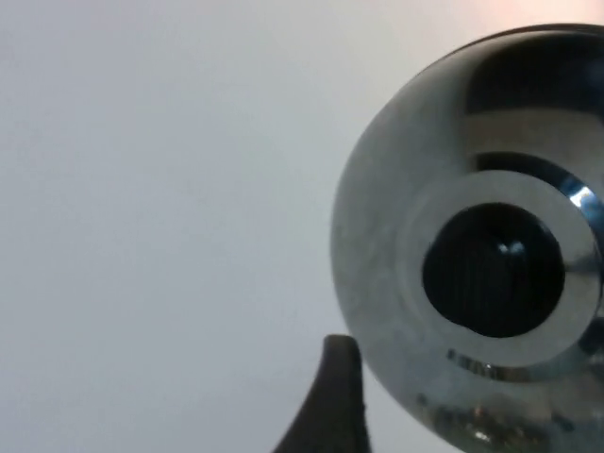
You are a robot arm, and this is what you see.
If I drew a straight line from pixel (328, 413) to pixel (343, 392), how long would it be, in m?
0.007
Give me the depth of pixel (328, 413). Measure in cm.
8.2
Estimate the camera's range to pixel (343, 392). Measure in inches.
3.5
